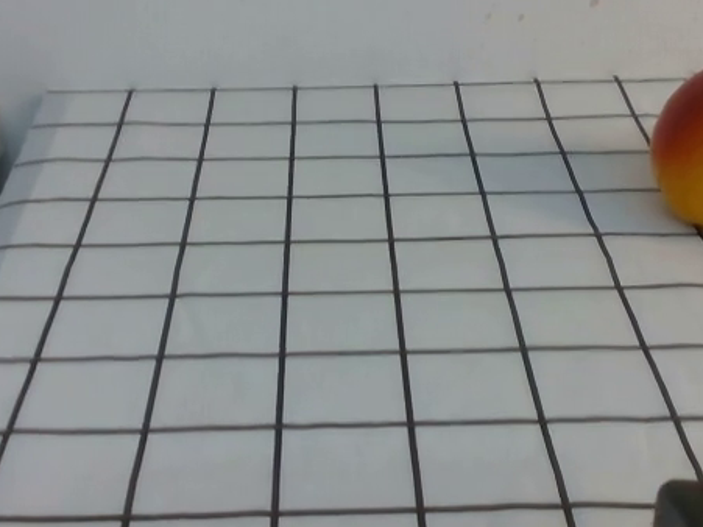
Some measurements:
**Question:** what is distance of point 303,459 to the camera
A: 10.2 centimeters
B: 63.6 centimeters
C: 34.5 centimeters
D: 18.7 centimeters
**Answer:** C

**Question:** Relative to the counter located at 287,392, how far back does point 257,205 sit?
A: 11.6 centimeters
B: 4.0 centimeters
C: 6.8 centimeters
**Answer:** A

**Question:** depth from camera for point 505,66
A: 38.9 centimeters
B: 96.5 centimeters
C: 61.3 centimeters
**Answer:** C

